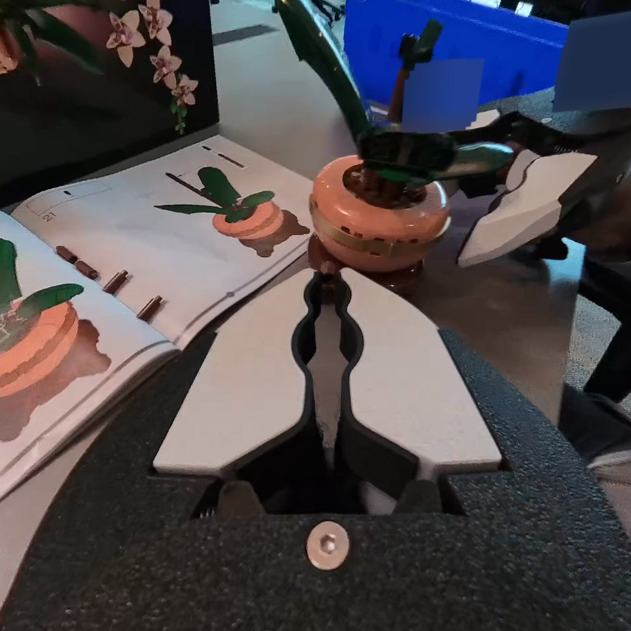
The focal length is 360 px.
[request] I'm trying to figure out if the open instruction booklet at (x=96, y=240) or point (x=397, y=162) is closer to the camera. Which?
[reply] Point (x=397, y=162) sits closer.
[request] Guess how far point (x=358, y=117) is from the lens. Roughly is fine.
[reply] Maybe 16 centimetres.
[request] Guess how far point (x=320, y=119) is from the lens. Roughly is fine.
[reply] Approximately 41 centimetres.
[request] What's the length of the vector from point (x=397, y=267) to point (x=358, y=117)? Roughly is fine.
[reply] approx 8 centimetres
[request] Tell me the distance from the viewpoint to point (x=499, y=357). Roughly is fine.
[reply] About 22 centimetres from the camera.
[request] Tell me the distance from the camera to point (x=397, y=267). Roughly is fine.
[reply] Maybe 20 centimetres.
[request] Roughly how far is point (x=64, y=149) from the open instruction booklet at (x=96, y=240) in the actual scene? Roughly is fine.
[reply] They're about 9 centimetres apart.
